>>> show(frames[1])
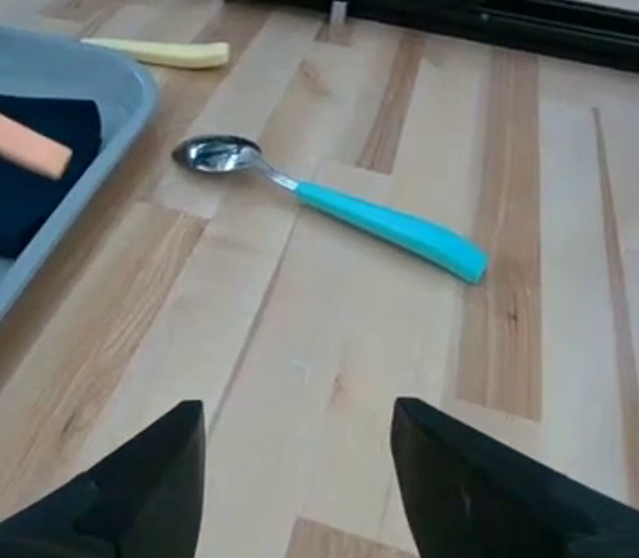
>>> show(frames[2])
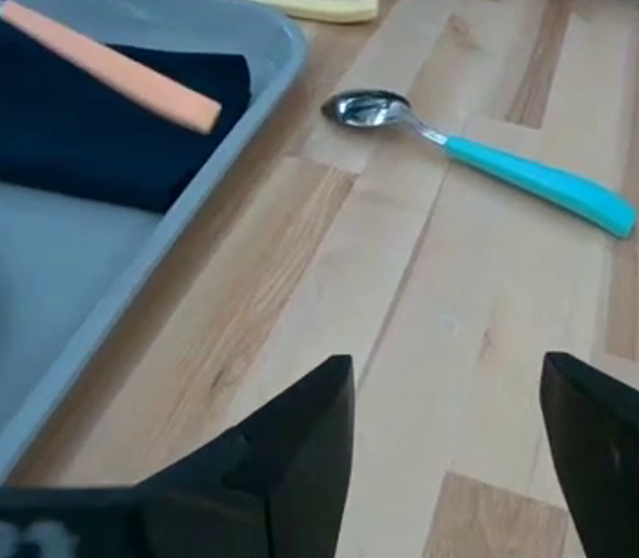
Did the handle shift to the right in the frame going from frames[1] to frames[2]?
yes

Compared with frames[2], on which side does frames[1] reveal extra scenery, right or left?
right

